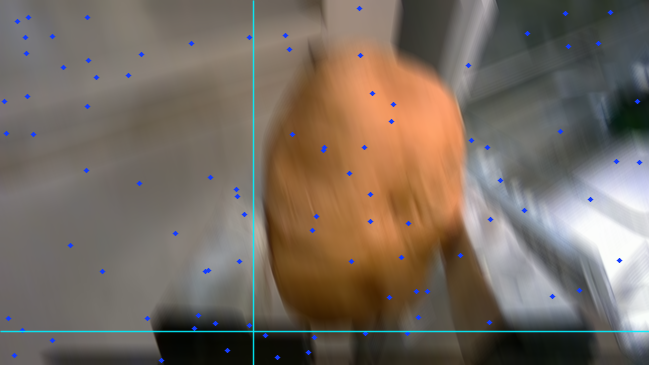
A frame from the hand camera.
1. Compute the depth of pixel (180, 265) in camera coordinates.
28.3 cm from the camera.
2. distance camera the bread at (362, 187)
I'd say 10.3 cm.
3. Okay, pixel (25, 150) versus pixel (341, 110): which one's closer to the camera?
Pixel (341, 110).
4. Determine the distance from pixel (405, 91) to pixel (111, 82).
~16.5 cm
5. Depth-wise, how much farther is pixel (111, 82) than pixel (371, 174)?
Roughly 7.8 cm farther from the camera.
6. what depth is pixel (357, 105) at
I'd say 10.0 cm.
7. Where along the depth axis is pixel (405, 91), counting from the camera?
10.6 cm from the camera.
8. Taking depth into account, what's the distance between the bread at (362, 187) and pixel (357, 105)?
Close to 2.5 cm.
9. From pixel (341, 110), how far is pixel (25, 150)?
19.4 cm or so.
